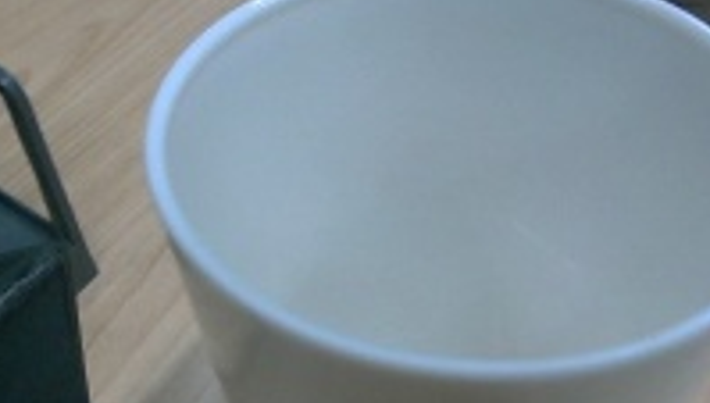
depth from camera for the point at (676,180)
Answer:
~11.0 centimeters
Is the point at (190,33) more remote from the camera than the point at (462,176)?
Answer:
yes
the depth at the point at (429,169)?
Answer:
~13.6 centimeters
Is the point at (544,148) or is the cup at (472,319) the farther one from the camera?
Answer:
the cup at (472,319)
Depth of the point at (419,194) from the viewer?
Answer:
~13.8 centimeters
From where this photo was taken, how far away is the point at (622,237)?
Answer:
~12.2 centimeters
